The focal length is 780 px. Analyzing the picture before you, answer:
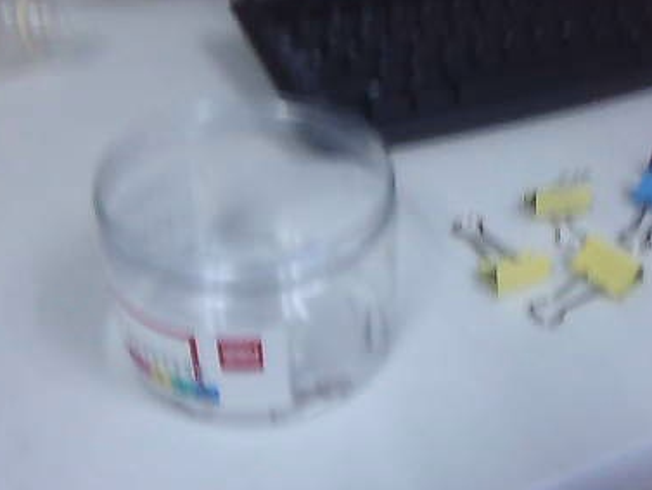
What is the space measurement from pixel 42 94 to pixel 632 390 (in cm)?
33.8

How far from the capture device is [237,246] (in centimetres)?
29.8

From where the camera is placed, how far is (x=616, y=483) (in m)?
0.25

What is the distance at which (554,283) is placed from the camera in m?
0.31

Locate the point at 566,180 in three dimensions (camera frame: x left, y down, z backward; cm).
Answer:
(-11.5, -3.1, -36.9)

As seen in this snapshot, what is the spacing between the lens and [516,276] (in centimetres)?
31.0

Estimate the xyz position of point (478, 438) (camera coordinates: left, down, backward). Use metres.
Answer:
(-0.050, 0.064, -0.254)

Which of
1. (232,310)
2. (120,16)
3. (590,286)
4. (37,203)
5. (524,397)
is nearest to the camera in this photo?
(232,310)

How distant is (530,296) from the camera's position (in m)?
0.31

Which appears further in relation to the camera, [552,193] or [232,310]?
[552,193]

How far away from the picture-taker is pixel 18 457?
0.834ft

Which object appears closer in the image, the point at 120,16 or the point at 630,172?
the point at 630,172

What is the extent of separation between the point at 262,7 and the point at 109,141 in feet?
0.39

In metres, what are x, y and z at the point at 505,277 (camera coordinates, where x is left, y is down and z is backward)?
(-0.072, 0.013, -0.308)

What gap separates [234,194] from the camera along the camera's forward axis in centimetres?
29.9

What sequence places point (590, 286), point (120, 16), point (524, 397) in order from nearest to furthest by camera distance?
point (524, 397), point (590, 286), point (120, 16)

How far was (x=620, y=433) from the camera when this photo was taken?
0.25 m

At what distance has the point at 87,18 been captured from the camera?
1.702ft

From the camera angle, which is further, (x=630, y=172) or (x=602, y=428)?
(x=630, y=172)

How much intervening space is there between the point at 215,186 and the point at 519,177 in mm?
154

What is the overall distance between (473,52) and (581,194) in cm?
11.5

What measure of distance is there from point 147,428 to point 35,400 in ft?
0.14

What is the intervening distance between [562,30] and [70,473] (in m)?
0.34
